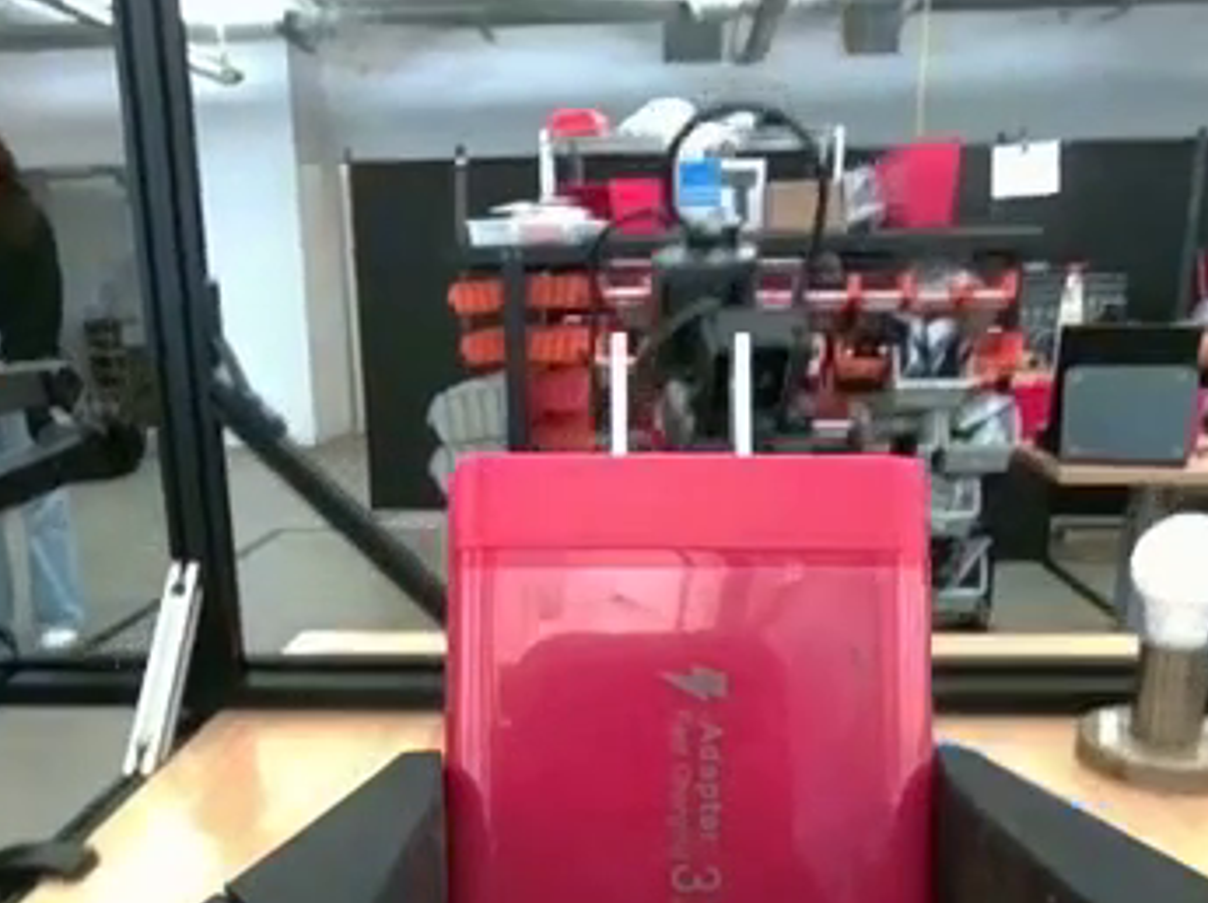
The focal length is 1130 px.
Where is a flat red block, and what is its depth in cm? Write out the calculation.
Pixel: (688, 757)
Edge pixels: (446, 759), (929, 759)
Size in the image = 929 − 446 = 483 px
Actual size ≈ 4.2 cm
Distance = focal length × actual size ÷ size in the image = 1130 × 4.2 ÷ 483 = 9.8 cm
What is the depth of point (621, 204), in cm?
244.6
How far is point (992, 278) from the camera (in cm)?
214.6
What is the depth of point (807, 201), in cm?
218.9
